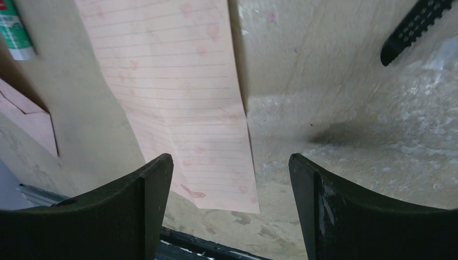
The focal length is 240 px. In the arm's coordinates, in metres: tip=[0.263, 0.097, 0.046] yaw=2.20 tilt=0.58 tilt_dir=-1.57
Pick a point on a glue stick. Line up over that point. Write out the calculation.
Glue stick: pixel (13, 31)
Spot straight below the gripper: (256, 143)
Error right in the picture ≈ -0.253 m
Error up in the picture ≈ 0.074 m
Picture right, in the arm's axes = (cos(yaw), sin(yaw)) = (cos(2.20), sin(2.20)) = (-0.589, 0.808)
Picture up, in the arm's axes = (-sin(yaw), cos(yaw)) = (-0.808, -0.589)
Move = error right × picture right + error up × picture up = -0.253 × (-0.589, 0.808) + 0.074 × (-0.808, -0.589) = (0.089, -0.248) m
Target = tip + move = (0.263, 0.097) + (0.089, -0.248) = (0.352, -0.151) m
Length of the move = √(0.089² + (-0.248)²) = 0.263 m
Lined up before the move (within 0.02 m)? 0.263 ≥ 0.02, so no
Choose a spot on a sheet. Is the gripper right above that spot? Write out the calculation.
Sheet: pixel (161, 40)
Spot straight below the gripper: (256, 143)
Error right in the picture ≈ -0.076 m
Error up in the picture ≈ 0.073 m
Picture right, in the arm's axes = (cos(yaw), sin(yaw)) = (cos(2.20), sin(2.20)) = (-0.589, 0.808)
Picture up, in the arm's axes = (-sin(yaw), cos(yaw)) = (-0.808, -0.589)
Move = error right × picture right + error up × picture up = -0.076 × (-0.589, 0.808) + 0.073 × (-0.808, -0.589) = (-0.014, -0.104) m
Target = tip + move = (0.263, 0.097) + (-0.014, -0.104) = (0.249, -0.007) m
Length of the move = √((-0.014)² + (-0.104)²) = 0.105 m
Lined up (within 0.02 m)? 0.105 ≥ 0.02, so no
